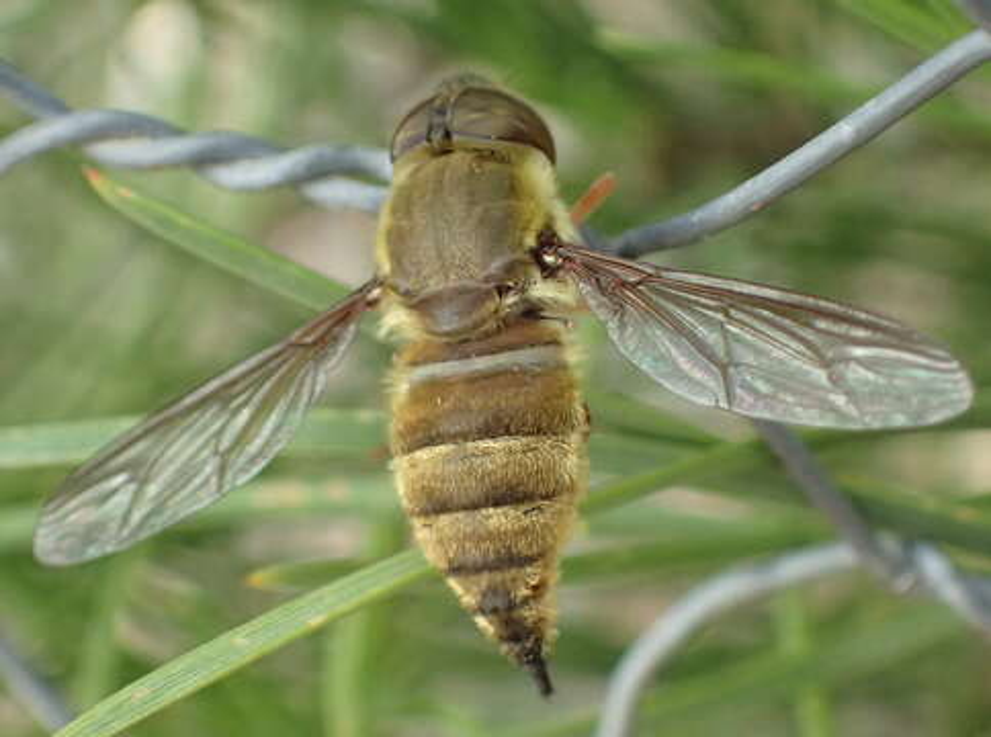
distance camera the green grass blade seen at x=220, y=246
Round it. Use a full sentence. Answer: The z-distance from the camera to the green grass blade seen at x=220, y=246 is 7 cm.
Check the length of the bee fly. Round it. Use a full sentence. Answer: At its longest, the bee fly measures roughly 3 cm.
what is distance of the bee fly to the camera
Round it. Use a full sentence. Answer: In camera coordinates, the bee fly has a depth of 7 cm.
